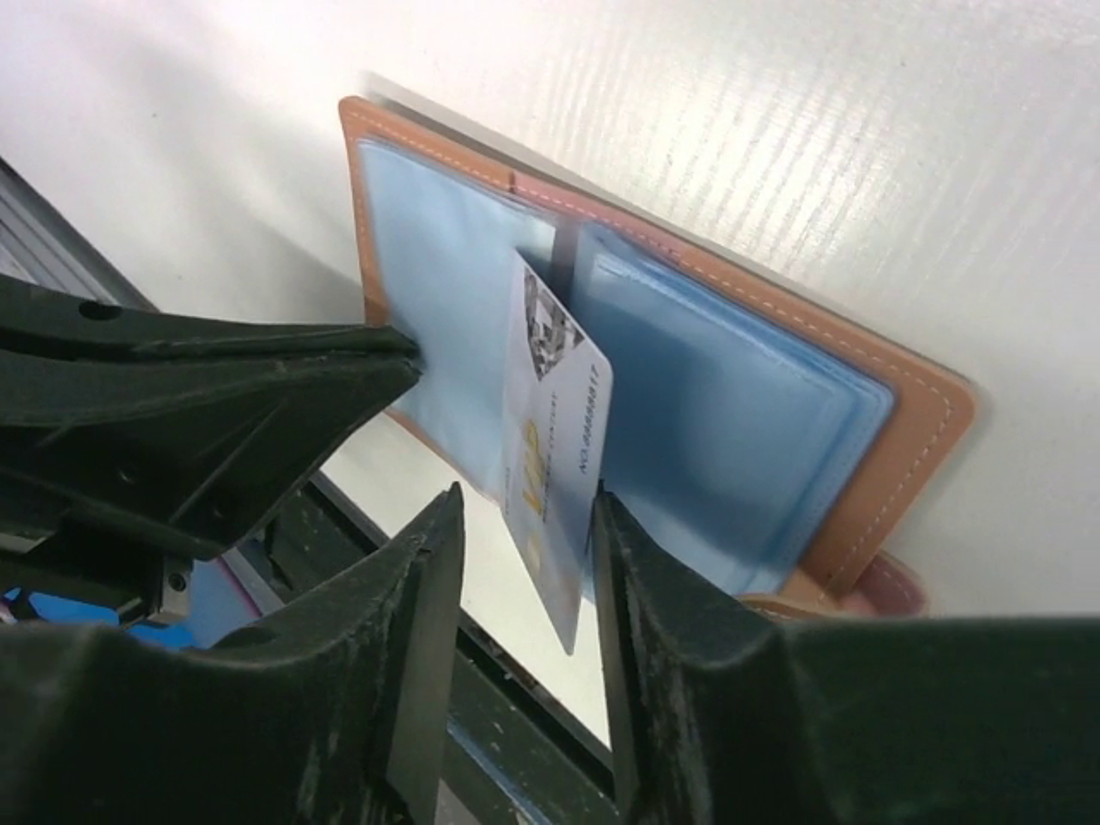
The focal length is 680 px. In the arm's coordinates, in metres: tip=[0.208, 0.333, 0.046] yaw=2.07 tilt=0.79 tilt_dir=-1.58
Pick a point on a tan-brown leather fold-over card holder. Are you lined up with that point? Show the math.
Tan-brown leather fold-over card holder: pixel (777, 433)
Spot straight below the gripper: (548, 490)
Offset right in the image: about 0.044 m
Offset up in the image: about 0.025 m
Image right, in the arm's axes = (cos(yaw), sin(yaw)) = (cos(2.07), sin(2.07)) = (-0.479, 0.878)
Image up, in the arm's axes = (-sin(yaw), cos(yaw)) = (-0.878, -0.479)
Move = offset right * image right + offset up * image up = 0.044 * (-0.479, 0.878) + 0.025 * (-0.878, -0.479) = (-0.043, 0.027) m
Goal = tip + move = (0.208, 0.333) + (-0.043, 0.027) = (0.165, 0.360) m
Distance to move = sqrt((-0.043)^2 + 0.027^2) = 0.051 m
Lined up (within 0.02 m)? 0.051 >= 0.02, so no
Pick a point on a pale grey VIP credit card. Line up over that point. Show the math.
Pale grey VIP credit card: pixel (556, 370)
Spot straight below the gripper: (548, 490)
Offset right in the image: about 0.002 m
Offset up in the image: about 0.030 m
Image right, in the arm's axes = (cos(yaw), sin(yaw)) = (cos(2.07), sin(2.07)) = (-0.479, 0.878)
Image up, in the arm's axes = (-sin(yaw), cos(yaw)) = (-0.878, -0.479)
Move = offset right * image right + offset up * image up = 0.002 * (-0.479, 0.878) + 0.030 * (-0.878, -0.479) = (-0.027, -0.013) m
Goal = tip + move = (0.208, 0.333) + (-0.027, -0.013) = (0.181, 0.320) m
Distance to move = sqrt((-0.027)^2 + (-0.013)^2) = 0.030 m
Lined up already (within 0.02 m)? 0.030 >= 0.02, so no
